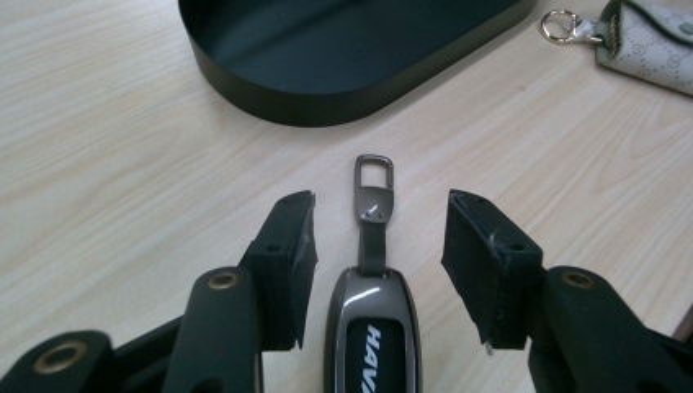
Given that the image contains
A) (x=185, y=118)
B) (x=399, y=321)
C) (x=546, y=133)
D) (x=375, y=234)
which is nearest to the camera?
(x=399, y=321)

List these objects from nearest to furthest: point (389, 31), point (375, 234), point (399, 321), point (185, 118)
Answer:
point (399, 321) → point (375, 234) → point (185, 118) → point (389, 31)

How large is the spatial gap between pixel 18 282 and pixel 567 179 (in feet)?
0.962

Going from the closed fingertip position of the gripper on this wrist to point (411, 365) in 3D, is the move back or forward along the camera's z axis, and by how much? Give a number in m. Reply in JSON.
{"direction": "forward", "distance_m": 0.034}

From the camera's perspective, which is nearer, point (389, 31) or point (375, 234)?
point (375, 234)

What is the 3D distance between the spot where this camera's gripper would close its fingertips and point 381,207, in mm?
71

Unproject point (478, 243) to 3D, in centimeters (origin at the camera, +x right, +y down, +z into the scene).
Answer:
(3.1, 1.1, 8.2)

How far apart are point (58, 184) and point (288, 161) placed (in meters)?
0.118

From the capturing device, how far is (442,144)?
0.215 m

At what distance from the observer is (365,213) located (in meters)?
0.181

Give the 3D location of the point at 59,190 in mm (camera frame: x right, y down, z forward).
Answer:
(-146, -3, 179)

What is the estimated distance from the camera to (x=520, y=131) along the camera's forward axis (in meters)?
0.226

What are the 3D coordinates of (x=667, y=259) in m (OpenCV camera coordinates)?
(0.181, 0.035, 0.198)

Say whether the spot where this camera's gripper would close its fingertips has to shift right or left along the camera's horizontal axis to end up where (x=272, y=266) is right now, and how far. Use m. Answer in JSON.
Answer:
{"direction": "left", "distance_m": 0.025}

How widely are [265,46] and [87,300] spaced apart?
0.174 metres

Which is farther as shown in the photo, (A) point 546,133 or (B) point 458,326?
(A) point 546,133

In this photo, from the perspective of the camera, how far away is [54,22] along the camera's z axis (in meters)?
0.223

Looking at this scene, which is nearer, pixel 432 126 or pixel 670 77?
pixel 432 126

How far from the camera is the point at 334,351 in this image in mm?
147

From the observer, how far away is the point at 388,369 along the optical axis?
14.6 cm

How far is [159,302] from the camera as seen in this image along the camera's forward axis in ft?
0.535

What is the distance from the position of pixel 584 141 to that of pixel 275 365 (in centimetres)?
22.8

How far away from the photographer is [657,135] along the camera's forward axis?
23.8 centimetres

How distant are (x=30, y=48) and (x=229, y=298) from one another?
0.250 meters

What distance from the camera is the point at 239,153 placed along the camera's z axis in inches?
7.83

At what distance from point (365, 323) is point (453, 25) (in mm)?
221

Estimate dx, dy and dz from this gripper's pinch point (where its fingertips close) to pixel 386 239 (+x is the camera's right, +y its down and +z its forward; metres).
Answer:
(0.011, 0.015, 0.073)
